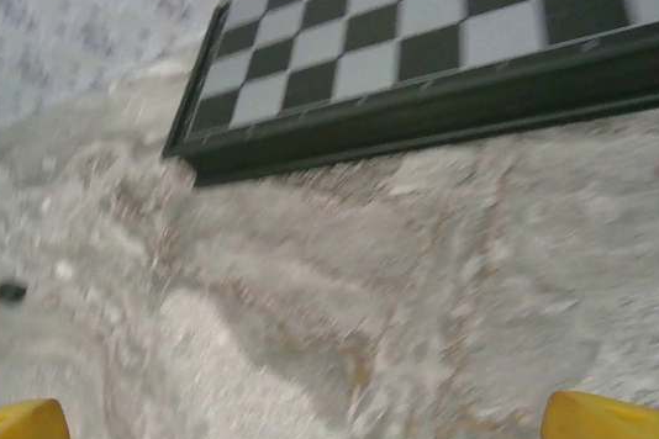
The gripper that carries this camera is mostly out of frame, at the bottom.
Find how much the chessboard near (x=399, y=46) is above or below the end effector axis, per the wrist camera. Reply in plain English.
About 5.2 cm up.

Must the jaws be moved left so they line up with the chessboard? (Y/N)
N

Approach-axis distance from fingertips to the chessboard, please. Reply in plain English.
Still 25.0 cm.

